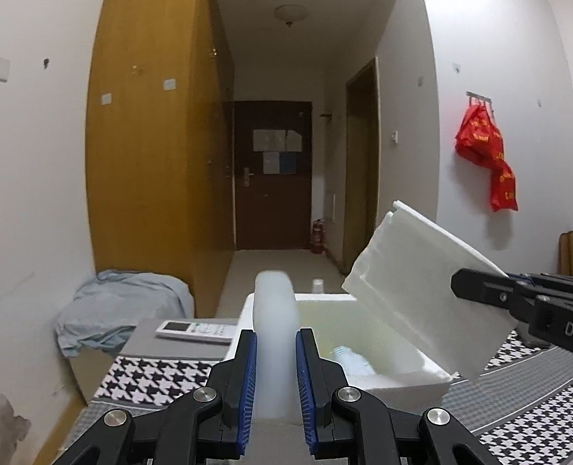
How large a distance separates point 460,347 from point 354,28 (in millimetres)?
3105

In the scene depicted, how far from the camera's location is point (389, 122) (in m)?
1.93

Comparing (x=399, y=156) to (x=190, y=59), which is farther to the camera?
(x=399, y=156)

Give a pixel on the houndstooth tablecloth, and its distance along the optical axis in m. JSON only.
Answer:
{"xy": [158, 379], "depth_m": 0.392}

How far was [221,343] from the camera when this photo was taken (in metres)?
0.51

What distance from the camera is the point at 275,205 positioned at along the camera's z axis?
13.167ft

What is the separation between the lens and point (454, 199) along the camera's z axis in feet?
4.62

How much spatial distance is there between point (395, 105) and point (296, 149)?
2.18 m

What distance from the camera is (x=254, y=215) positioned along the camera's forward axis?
401.2 cm

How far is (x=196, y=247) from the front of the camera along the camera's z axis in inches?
64.47

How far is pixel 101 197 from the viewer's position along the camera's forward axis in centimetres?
134.5

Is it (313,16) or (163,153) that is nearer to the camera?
(163,153)

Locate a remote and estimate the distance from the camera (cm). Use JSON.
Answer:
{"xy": [196, 331], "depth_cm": 52.9}

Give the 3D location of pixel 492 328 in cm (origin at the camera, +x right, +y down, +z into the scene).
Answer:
(13.3, 5.8, 14.8)

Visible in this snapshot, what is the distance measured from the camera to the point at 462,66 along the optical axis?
126.8 cm

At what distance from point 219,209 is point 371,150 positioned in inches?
56.31

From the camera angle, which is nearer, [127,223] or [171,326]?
[171,326]

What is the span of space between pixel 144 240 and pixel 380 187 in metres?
1.67

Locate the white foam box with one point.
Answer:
(393, 374)

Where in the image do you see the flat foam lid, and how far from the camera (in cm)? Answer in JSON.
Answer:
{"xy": [417, 293], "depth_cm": 19.2}

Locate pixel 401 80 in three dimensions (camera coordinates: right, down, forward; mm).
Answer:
(765, -1030, 1674)
